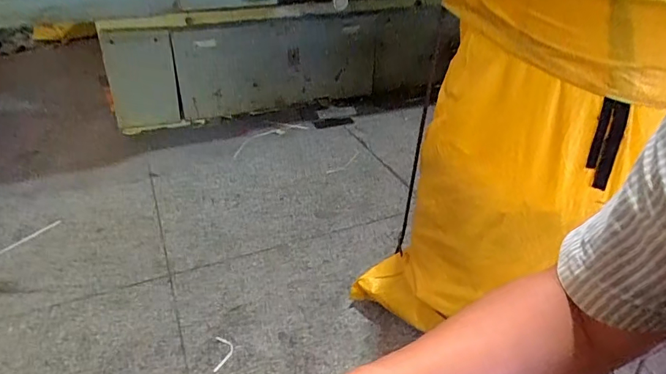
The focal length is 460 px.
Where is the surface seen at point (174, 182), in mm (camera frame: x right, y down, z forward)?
(-713, -21, 2087)

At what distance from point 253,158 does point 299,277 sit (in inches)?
31.54

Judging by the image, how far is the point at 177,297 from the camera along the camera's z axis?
149.5 centimetres

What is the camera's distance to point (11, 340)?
1.343 meters

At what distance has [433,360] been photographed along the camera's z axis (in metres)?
0.301

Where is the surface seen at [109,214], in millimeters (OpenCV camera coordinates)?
(-889, 111, 1847)

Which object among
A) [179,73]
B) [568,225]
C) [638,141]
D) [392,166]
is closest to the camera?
[638,141]

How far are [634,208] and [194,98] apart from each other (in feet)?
8.807

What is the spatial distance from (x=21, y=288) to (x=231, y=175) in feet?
2.940

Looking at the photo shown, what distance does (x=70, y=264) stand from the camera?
161.0 centimetres

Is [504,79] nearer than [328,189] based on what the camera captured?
Yes

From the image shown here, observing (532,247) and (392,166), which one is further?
(392,166)

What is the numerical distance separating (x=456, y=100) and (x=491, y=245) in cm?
33.7

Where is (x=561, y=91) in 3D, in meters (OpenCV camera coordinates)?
(0.418, -0.174, 0.847)

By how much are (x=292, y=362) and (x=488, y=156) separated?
0.758 m

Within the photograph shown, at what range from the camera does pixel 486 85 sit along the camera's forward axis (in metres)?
0.985

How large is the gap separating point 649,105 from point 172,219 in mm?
1639

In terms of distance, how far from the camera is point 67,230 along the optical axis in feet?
5.848

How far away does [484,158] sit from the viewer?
102.2cm

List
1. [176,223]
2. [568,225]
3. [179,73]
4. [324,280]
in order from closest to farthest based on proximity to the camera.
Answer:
[568,225]
[324,280]
[176,223]
[179,73]

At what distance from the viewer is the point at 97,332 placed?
1.369m

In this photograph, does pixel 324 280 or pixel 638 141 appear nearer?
pixel 638 141

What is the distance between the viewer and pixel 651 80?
2.561ft
